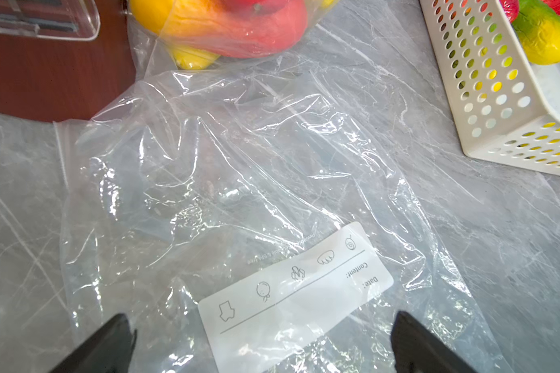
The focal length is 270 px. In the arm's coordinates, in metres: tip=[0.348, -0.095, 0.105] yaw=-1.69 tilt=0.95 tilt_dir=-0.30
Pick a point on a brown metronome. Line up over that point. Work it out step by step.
Brown metronome: at (26, 2)
Spot straight below the gripper: (228, 323)
Error right in the picture ≈ -0.123 m
Error up in the picture ≈ 0.138 m
Picture right, in the arm's axes = (cos(yaw), sin(yaw)) = (cos(-1.69), sin(-1.69)) = (-0.119, -0.993)
Picture up, in the arm's axes = (-sin(yaw), cos(yaw)) = (0.993, -0.119)
Move = error right × picture right + error up × picture up = -0.123 × (-0.119, -0.993) + 0.138 × (0.993, -0.119) = (0.152, 0.106) m
Goal = tip + move = (0.348, -0.095) + (0.152, 0.106) = (0.500, 0.011) m
Distance to move = √(0.152² + 0.106²) = 0.185 m
Lined up before the move (within 0.02 m)? 0.185 ≥ 0.02, so no
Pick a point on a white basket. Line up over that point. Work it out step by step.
White basket: at (522, 105)
Spot straight below the gripper: (228, 323)
Error right in the picture ≈ 0.235 m
Error up in the picture ≈ 0.156 m
Picture right, in the arm's axes = (cos(yaw), sin(yaw)) = (cos(-1.69), sin(-1.69)) = (-0.119, -0.993)
Picture up, in the arm's axes = (-sin(yaw), cos(yaw)) = (0.993, -0.119)
Move = error right × picture right + error up × picture up = 0.235 × (-0.119, -0.993) + 0.156 × (0.993, -0.119) = (0.127, -0.252) m
Goal = tip + move = (0.348, -0.095) + (0.127, -0.252) = (0.475, -0.347) m
Distance to move = √(0.127² + (-0.252)²) = 0.282 m
Lined up before the move (within 0.02 m)? 0.282 ≥ 0.02, so no
